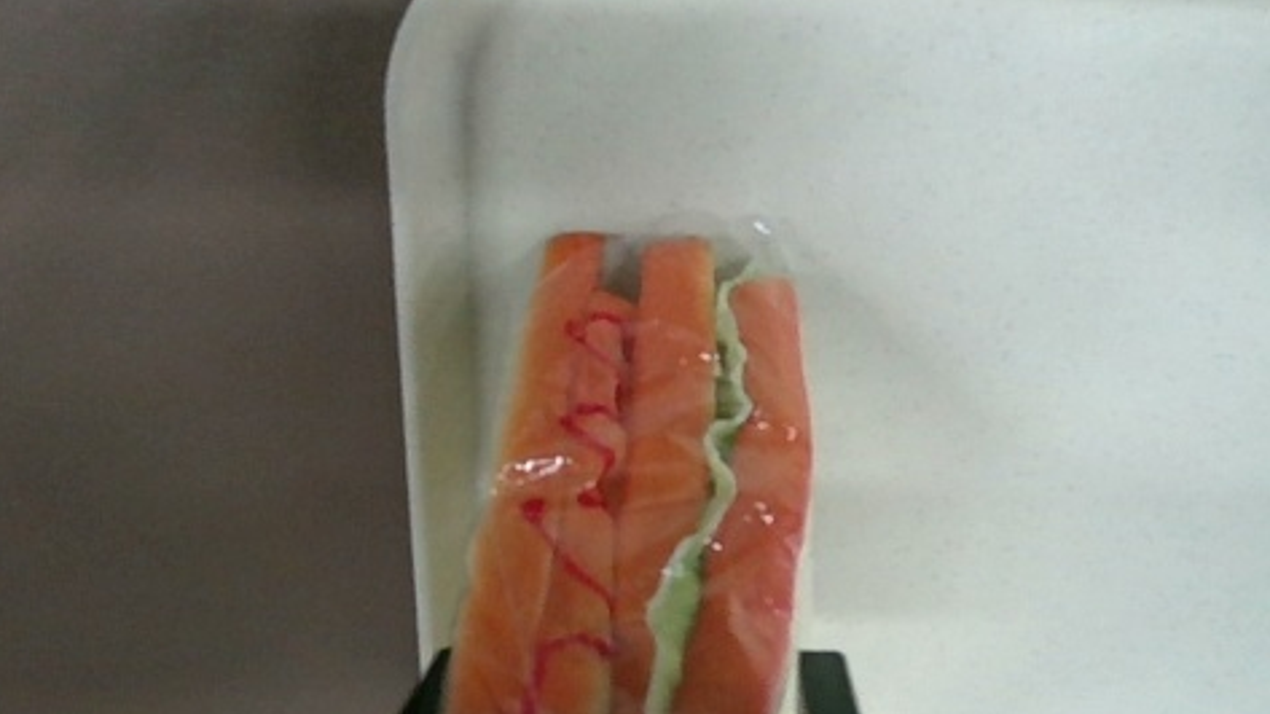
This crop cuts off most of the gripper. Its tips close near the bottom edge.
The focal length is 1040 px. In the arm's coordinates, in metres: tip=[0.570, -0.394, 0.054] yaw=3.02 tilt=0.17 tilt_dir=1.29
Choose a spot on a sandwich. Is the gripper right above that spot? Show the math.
Sandwich: at (621, 594)
Where the gripper would land: (670, 533)
Gap right in the image ≈ 0.000 m
Gap up in the image ≈ 0.032 m, ignoring height (the point only appears below the landing spot because of the viewpoint)
Image right, in the arm's axes = (cos(yaw), sin(yaw)) = (cos(3.02), sin(3.02)) = (-0.993, 0.121)
Image up, in the arm's axes = (-sin(yaw), cos(yaw)) = (-0.121, -0.993)
Move = gap right · image right + gap up · image up = 0.000 · (-0.993, 0.121) + 0.032 · (-0.121, -0.993) = (-0.004, -0.032) m
Goal = tip + move = (0.570, -0.394) + (-0.004, -0.032) = (0.566, -0.426) m
Distance to move = √((-0.004)² + (-0.032)²) = 0.032 m
Lined up (within 0.02 m)? 0.032 ≥ 0.02, so no
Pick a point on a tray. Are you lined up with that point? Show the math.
Tray: at (1145, 301)
Where the gripper would land: (670, 533)
Gap right in the image ≈ 0.092 m
Gap up in the image ≈ 0.049 m
Image right, in the arm's axes = (cos(yaw), sin(yaw)) = (cos(3.02), sin(3.02)) = (-0.993, 0.121)
Image up, in the arm's axes = (-sin(yaw), cos(yaw)) = (-0.121, -0.993)
Move = gap right · image right + gap up · image up = 0.092 · (-0.993, 0.121) + 0.049 · (-0.121, -0.993) = (-0.097, -0.038) m
Goal = tip + move = (0.570, -0.394) + (-0.097, -0.038) = (0.473, -0.432) m
Distance to move = √((-0.097)² + (-0.038)²) = 0.104 m
Lined up (within 0.02 m)? 0.104 ≥ 0.02, so no
